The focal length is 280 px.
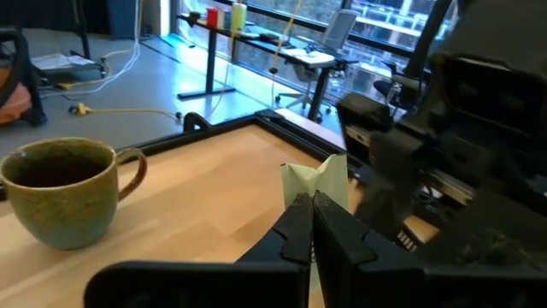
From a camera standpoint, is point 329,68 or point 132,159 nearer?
point 132,159

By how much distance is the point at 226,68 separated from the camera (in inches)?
169.99

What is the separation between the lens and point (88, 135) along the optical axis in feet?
7.187

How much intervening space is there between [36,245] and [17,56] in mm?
2399

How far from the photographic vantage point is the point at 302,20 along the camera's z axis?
145.91 inches

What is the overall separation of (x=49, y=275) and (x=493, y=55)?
43.1 centimetres

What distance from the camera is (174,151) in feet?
1.880

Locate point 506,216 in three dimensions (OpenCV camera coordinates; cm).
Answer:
(9.5, 2.5, 11.2)

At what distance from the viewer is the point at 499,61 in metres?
0.106

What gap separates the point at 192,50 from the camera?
15.755 feet

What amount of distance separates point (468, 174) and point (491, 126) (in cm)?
2.6

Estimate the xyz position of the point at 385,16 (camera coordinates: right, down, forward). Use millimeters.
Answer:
(1311, -1671, 3270)

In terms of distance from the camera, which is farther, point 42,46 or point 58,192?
point 42,46

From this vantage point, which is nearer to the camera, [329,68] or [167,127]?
[329,68]

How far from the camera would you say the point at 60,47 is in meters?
3.308

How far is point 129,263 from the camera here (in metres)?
0.035

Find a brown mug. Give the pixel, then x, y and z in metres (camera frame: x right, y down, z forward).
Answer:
(60,188), at (-0.213, 0.031, 0.271)

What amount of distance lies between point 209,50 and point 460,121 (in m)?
3.385
